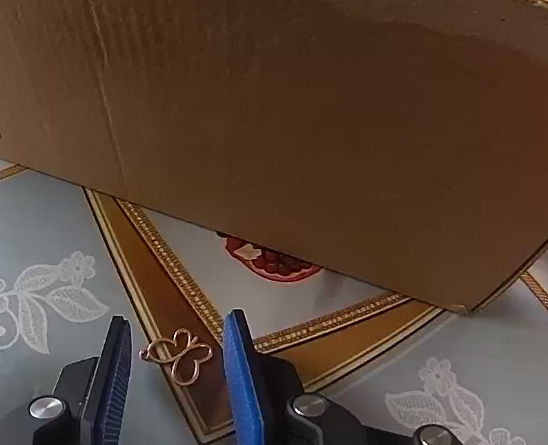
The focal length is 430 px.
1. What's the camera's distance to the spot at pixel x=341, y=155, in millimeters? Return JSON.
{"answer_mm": 109}
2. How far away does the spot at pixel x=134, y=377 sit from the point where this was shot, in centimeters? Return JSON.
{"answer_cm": 12.3}
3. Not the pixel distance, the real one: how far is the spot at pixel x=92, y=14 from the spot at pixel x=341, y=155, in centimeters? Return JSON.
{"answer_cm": 7.3}
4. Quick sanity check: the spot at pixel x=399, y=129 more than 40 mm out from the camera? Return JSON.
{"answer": true}
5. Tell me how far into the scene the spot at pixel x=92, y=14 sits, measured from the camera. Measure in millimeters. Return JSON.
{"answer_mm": 91}
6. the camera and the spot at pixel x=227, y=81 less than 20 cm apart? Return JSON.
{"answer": true}
